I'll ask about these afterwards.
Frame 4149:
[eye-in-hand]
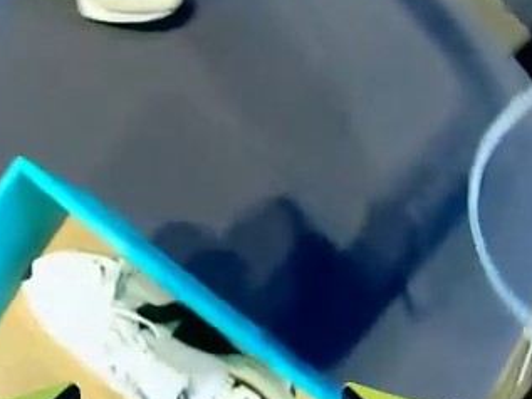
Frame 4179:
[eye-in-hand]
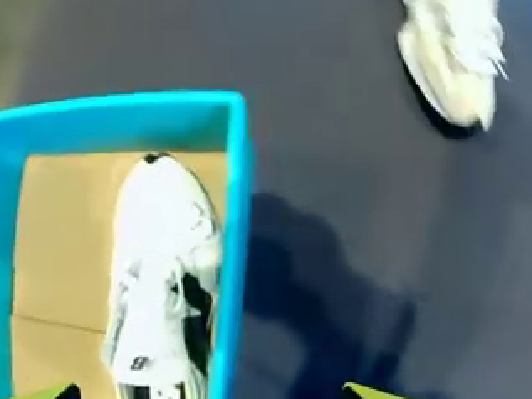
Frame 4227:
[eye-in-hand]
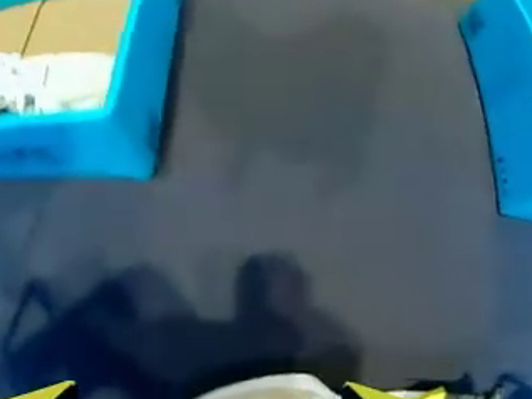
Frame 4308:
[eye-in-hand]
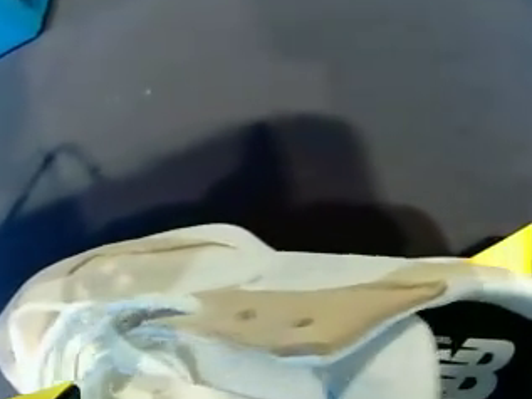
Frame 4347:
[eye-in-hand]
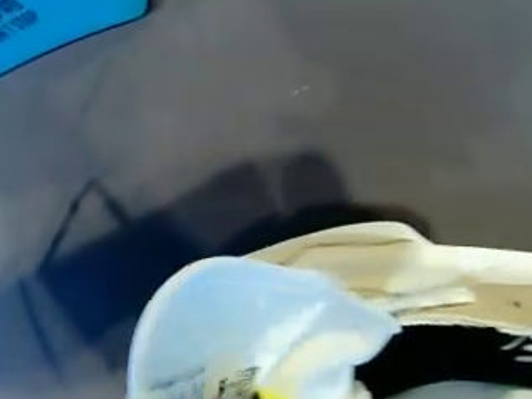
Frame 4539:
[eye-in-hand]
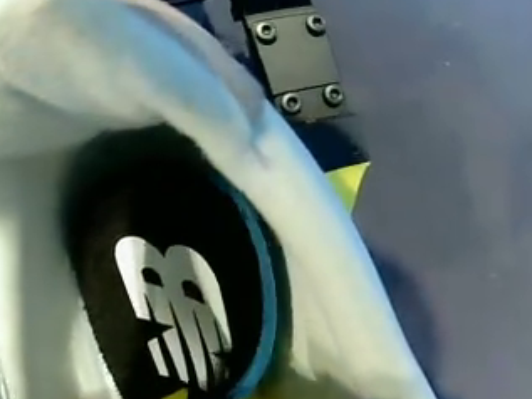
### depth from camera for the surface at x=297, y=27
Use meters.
approx. 0.088 metres

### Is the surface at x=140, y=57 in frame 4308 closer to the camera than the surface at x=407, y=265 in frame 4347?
no

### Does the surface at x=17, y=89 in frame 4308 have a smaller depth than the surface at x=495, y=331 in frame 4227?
yes

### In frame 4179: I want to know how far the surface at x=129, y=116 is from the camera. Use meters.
approx. 0.277 metres

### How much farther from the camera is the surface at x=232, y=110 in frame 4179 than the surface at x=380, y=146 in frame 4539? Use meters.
0.096 metres

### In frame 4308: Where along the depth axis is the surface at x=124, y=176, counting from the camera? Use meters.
approx. 0.202 metres

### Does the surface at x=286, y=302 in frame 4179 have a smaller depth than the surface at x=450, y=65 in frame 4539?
no

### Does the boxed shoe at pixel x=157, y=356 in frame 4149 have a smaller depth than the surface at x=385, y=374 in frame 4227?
yes

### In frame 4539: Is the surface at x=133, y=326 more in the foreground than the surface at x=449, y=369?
yes

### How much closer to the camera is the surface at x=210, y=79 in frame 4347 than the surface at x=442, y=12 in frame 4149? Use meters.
0.255 metres

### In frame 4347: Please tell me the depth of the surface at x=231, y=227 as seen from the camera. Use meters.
approx. 0.221 metres

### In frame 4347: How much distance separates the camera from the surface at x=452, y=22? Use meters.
approx. 0.216 metres

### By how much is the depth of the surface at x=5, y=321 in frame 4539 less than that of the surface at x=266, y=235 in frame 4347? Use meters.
0.162 metres

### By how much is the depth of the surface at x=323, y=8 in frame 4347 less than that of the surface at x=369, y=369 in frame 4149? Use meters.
0.131 metres

